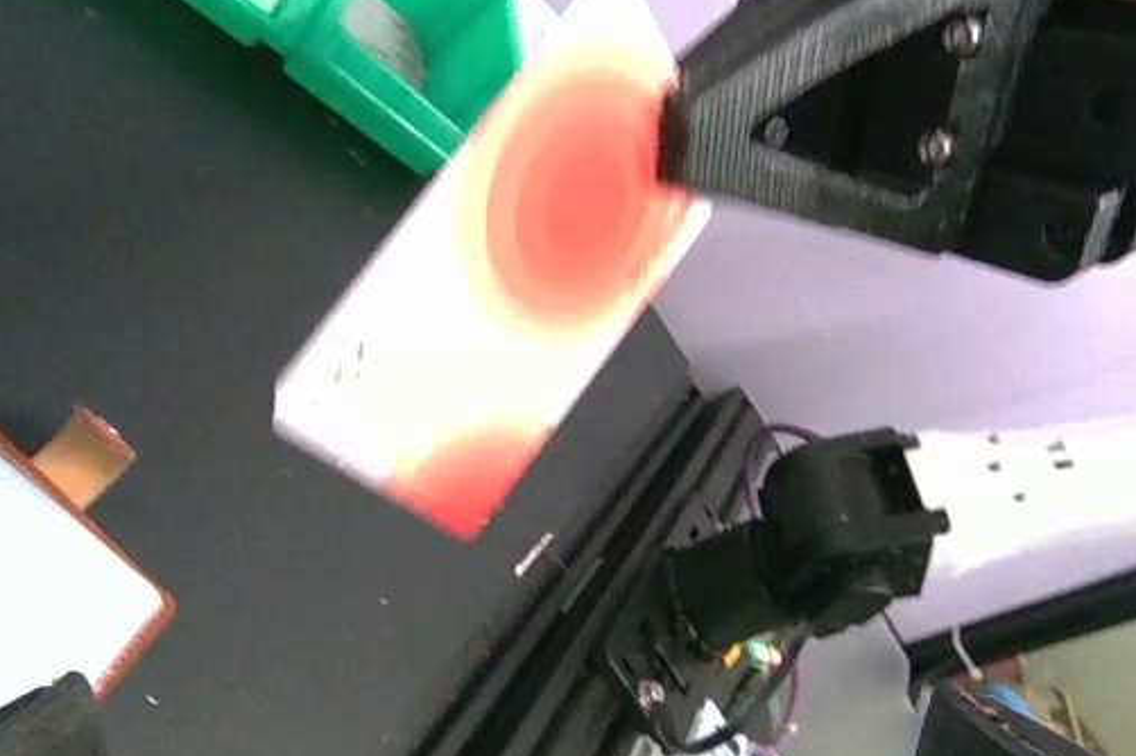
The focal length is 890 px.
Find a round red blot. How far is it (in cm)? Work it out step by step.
Position in the image: (582, 218)
Edge pixels: (554, 78), (603, 315)
Span in the image = √((603 - 554)² + (315 - 78)²) = 242 px
Physical span ≈ 4.1 cm
Depth = focal length × physical span / span in the image = 890 × 4.1 / 242 = 15.1 cm
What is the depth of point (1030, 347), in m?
0.674
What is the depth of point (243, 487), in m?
0.325
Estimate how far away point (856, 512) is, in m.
0.422
